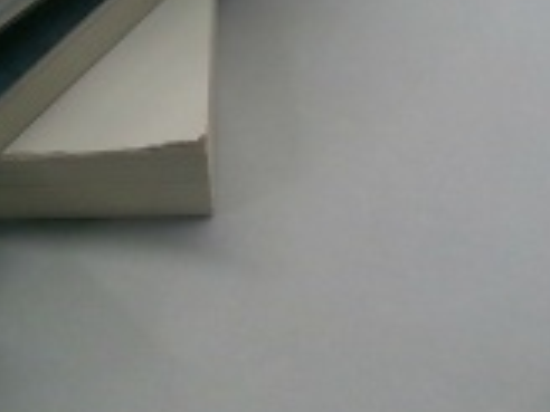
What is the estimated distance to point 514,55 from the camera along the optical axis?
12.4 cm

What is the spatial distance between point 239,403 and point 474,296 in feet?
0.118

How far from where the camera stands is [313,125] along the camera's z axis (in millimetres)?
116

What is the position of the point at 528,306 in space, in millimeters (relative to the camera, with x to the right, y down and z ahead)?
(35, 14, 102)

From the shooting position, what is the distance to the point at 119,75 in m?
0.097

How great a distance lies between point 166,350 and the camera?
98 mm

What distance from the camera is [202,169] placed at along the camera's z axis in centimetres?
9.6

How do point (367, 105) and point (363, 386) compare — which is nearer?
point (363, 386)

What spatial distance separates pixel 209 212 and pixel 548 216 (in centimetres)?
5.0

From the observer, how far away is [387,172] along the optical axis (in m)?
0.112

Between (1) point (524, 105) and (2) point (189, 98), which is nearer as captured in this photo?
(2) point (189, 98)

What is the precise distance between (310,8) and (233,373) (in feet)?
0.215

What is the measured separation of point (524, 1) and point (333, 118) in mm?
43

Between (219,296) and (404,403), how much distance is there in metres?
0.029

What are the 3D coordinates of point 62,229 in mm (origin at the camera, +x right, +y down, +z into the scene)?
(-31, 3, 107)

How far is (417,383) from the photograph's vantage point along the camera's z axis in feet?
0.318

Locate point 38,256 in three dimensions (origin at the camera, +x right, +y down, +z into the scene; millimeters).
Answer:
(-34, 7, 105)

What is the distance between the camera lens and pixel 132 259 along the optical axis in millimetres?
105

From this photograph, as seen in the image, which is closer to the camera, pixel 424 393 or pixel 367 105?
pixel 424 393

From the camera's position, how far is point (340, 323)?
10.1cm
